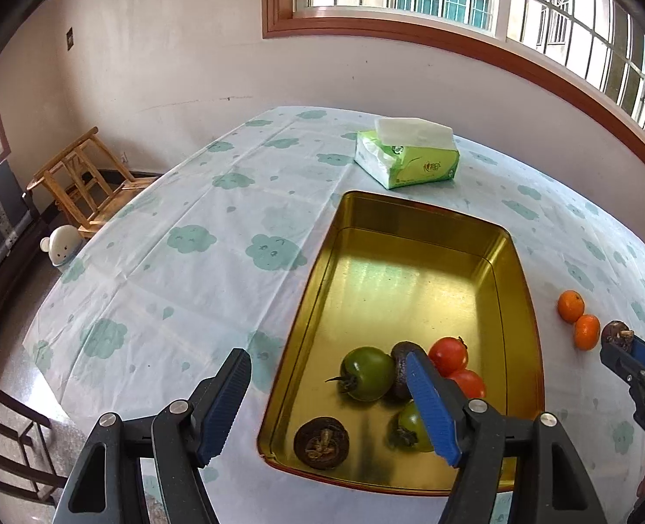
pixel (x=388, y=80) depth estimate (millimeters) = 674
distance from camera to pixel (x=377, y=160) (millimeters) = 336
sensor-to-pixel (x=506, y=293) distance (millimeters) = 211
